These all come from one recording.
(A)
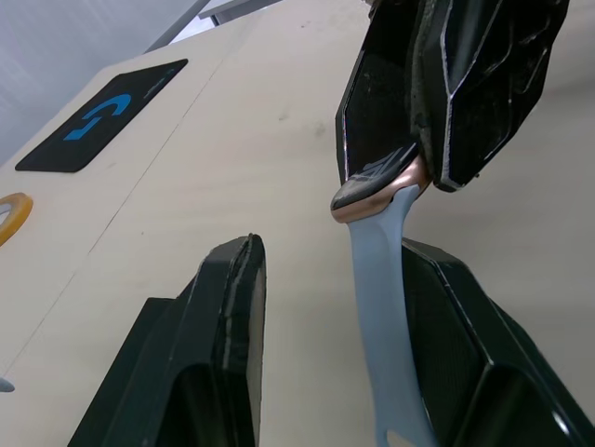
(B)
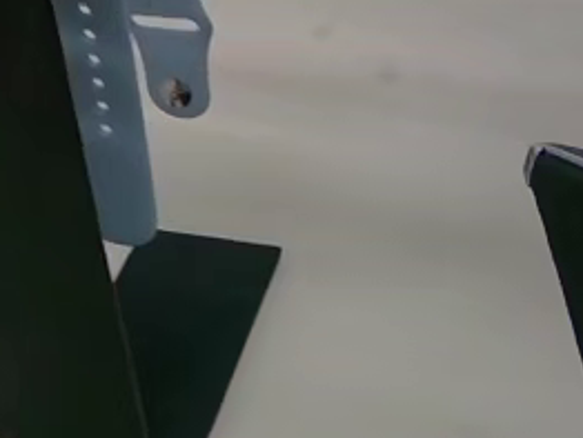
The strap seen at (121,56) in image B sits 18.2 cm from the camera.
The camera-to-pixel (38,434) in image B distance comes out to 22.9 cm.
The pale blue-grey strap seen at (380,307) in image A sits 8.0 cm from the camera.
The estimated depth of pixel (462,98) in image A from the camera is 6.8 cm.
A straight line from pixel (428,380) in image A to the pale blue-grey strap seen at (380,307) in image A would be 1.7 cm long.
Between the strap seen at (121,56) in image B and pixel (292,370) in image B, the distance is 13.5 cm.
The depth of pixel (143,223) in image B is 21.1 cm.
